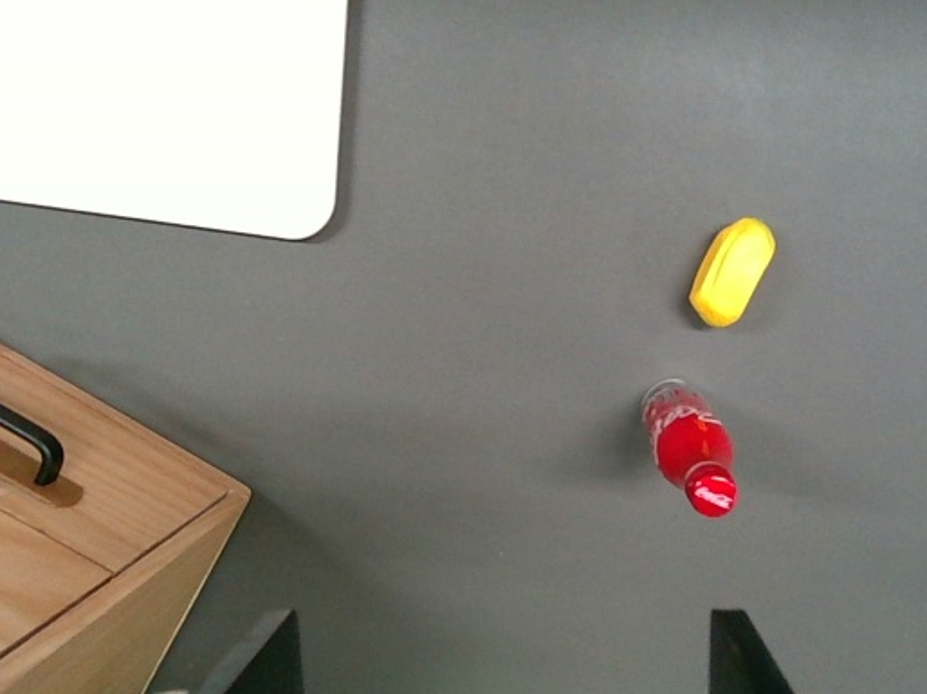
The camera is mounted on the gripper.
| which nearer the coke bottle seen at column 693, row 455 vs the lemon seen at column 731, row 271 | The coke bottle. |
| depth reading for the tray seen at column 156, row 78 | 53 centimeters. |
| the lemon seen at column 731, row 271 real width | 5 centimeters. |
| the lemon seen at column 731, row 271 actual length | 8 centimeters. |
